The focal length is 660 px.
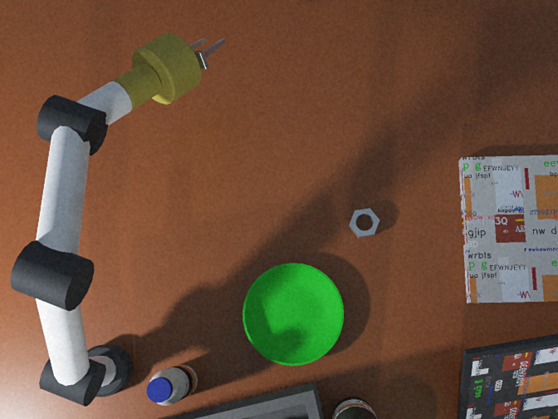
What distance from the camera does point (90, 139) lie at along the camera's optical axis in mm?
763

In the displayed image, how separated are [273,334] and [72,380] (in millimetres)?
283

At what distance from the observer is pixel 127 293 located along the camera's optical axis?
3.219ft

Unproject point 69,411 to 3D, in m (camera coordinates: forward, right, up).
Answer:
(0.959, -0.298, -0.288)

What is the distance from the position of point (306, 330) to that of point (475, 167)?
338 millimetres

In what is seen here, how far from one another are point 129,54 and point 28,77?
160mm

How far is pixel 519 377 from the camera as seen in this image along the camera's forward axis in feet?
2.60

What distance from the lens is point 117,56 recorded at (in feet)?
3.43

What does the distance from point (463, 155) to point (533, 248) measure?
16.9 centimetres

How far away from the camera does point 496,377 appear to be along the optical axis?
0.79 m

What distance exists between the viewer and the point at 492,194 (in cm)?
94.0

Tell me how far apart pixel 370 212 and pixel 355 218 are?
0.02 m

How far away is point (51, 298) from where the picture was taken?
0.65m

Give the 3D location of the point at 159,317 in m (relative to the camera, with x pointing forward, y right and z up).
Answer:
(0.971, -0.174, -0.157)

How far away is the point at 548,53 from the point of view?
99.3cm

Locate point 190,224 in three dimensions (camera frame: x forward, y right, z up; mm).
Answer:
(991, -131, -23)

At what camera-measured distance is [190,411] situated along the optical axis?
3.102 ft
